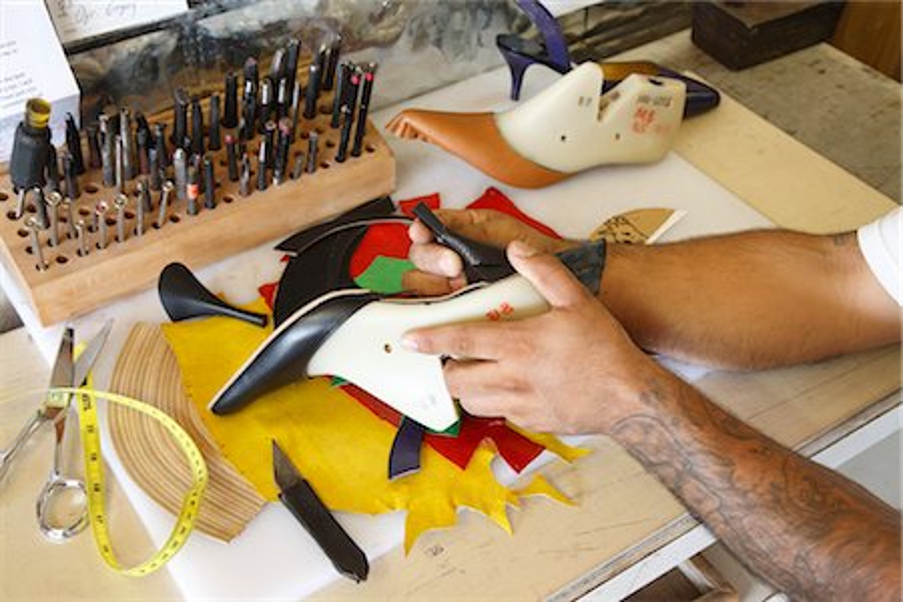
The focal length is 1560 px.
### Does the gap between the lens and the small black tool at [318, 518] exceed 7 ft? Yes or no?
No.

### Does the gap between the lens and the spot at [310, 179] exceed 6 ft? Yes or no?
No.

### Does the gap between the lens and the spot at [265, 257] exceed 10 ft? Yes or no?
No.

### Does the gap between the lens and the spot at [484, 147] exceed 2.7 ft? Yes or no?
Yes.

